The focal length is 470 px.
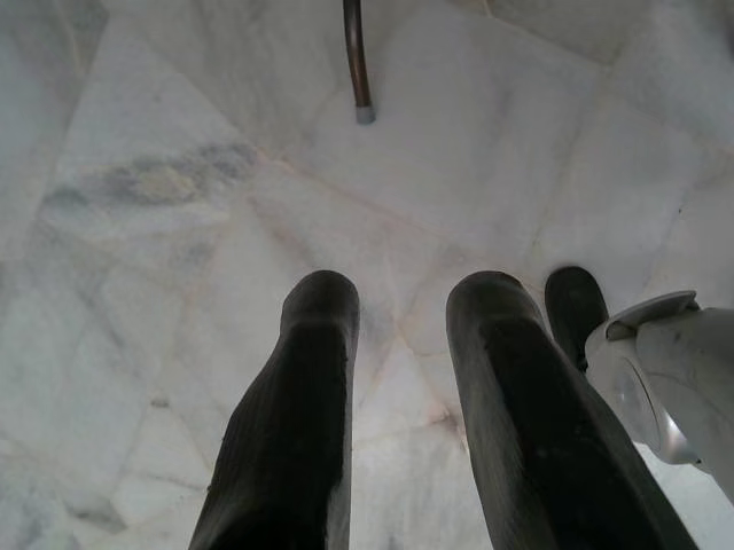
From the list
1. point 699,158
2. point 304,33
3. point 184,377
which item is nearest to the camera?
point 699,158

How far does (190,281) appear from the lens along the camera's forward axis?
2.275 ft

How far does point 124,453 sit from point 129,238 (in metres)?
0.33

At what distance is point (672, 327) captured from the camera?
28.6 cm

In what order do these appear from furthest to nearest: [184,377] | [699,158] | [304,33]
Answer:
[184,377]
[304,33]
[699,158]

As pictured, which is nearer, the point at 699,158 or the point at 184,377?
the point at 699,158

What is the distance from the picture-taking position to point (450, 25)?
607mm

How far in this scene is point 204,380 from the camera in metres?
0.70

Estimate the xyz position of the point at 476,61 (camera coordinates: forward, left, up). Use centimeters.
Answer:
(60.3, -13.9, 27.6)

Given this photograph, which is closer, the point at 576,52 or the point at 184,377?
the point at 576,52

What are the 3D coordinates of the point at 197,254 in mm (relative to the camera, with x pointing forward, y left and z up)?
(689, 249, 31)

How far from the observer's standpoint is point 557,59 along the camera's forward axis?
58.5 cm

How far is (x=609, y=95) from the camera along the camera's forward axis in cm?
57.6

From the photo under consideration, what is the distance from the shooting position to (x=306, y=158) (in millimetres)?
650

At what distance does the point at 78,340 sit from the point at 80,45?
1.512 feet

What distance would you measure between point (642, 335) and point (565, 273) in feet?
0.97

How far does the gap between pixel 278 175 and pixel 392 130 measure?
17.1 centimetres

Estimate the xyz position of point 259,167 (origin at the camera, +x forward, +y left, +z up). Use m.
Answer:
(0.664, 0.153, 0.152)

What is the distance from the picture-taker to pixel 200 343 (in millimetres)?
696

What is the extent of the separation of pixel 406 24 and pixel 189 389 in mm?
597

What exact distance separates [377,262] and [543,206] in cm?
22.5

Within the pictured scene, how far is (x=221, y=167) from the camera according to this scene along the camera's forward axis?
2.218ft

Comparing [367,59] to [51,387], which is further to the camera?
[51,387]
